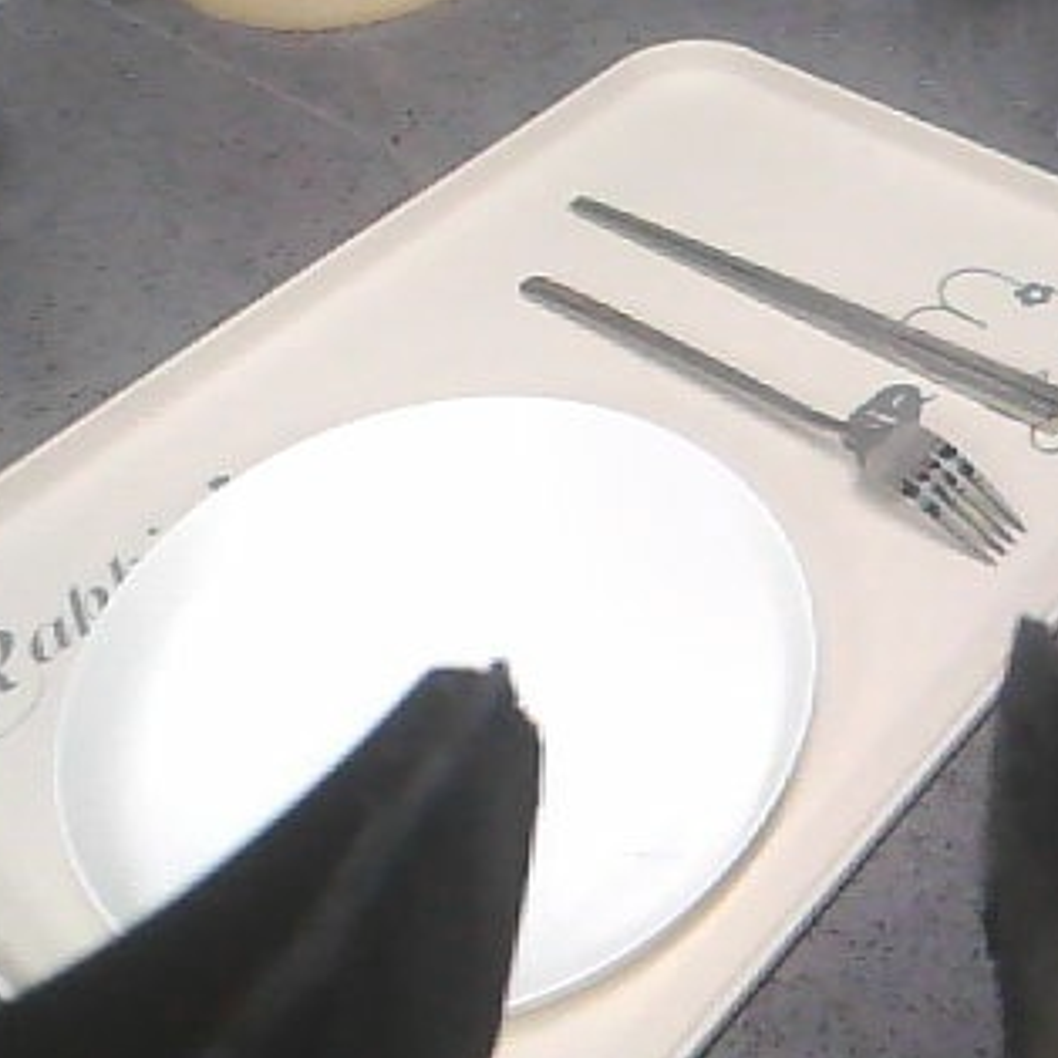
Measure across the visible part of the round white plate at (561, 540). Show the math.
Actual size ≈ 17.8 cm
Opposite edges: (106, 615), (793, 754)
Size in the image = √((793 − 106)² + (754 − 615)²) = 701 px
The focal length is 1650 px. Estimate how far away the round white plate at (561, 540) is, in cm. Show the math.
Depth = focal length × actual size ÷ size in the image = 1650 × 17.8 ÷ 701 = 41.9 cm
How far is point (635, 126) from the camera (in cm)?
59.3
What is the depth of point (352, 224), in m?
0.565
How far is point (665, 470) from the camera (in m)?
0.451
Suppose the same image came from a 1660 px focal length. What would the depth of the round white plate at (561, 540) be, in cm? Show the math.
Depth = focal length × actual size ÷ size in the image = 1660 × 17.8 ÷ 701 = 42.2 cm
